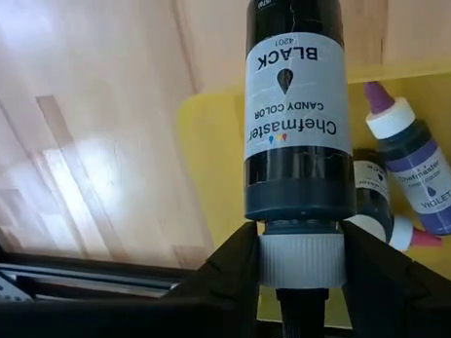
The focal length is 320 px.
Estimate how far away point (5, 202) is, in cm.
37.5
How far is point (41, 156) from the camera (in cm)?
32.1
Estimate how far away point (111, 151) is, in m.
0.29
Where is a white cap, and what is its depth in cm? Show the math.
Position in the image: (392, 121)
Edges: (386, 110), (398, 132)
Size in the image = sqrt((398 - 386)^2 + (132 - 110)^2) = 25 px
Actual size: about 1.5 cm
Distance from the camera = focal length * actual size / size in the image = 320 * 1.5 / 25 = 19.2 cm
